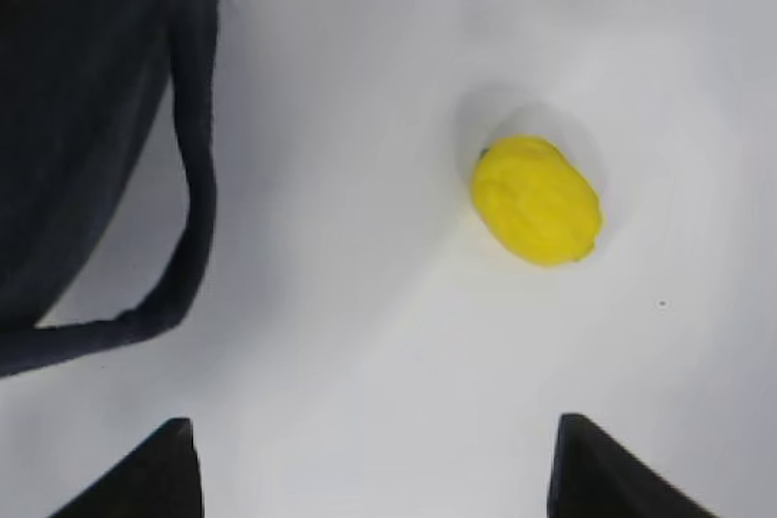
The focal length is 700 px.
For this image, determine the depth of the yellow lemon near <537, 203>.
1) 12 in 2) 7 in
1) 12 in
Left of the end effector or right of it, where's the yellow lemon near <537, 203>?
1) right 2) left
1) right
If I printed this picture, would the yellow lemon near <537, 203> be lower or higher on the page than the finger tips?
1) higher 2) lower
1) higher
